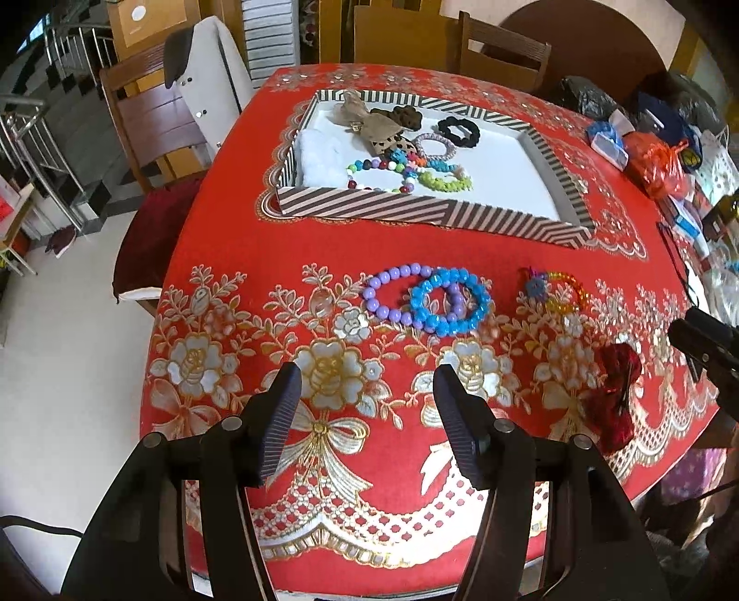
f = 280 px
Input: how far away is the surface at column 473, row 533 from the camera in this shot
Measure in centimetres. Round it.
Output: 14 centimetres.
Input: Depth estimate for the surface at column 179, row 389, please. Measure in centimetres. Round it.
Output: 17 centimetres.
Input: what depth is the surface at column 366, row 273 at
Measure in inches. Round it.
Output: 9 inches.
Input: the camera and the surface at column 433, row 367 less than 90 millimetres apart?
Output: No.
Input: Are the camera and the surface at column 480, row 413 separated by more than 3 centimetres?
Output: Yes.
